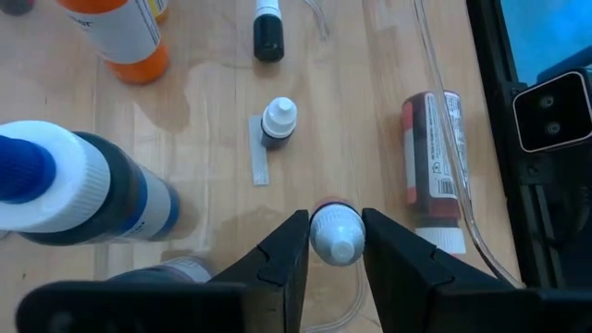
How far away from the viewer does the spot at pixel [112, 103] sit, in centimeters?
In camera coordinates, the spot at pixel [112, 103] has a depth of 17.8 centimeters.
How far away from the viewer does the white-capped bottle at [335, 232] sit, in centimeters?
In camera coordinates, the white-capped bottle at [335, 232] has a depth of 8.9 centimeters.
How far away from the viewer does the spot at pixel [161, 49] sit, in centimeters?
In camera coordinates, the spot at pixel [161, 49] has a depth of 17.1 centimeters.
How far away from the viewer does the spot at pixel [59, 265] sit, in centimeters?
In camera coordinates, the spot at pixel [59, 265] has a depth of 15.4 centimeters.
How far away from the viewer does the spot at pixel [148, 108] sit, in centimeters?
In camera coordinates, the spot at pixel [148, 108] has a depth of 18.1 centimeters.
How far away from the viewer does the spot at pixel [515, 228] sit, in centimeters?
In camera coordinates, the spot at pixel [515, 228] has a depth of 21.4 centimeters.
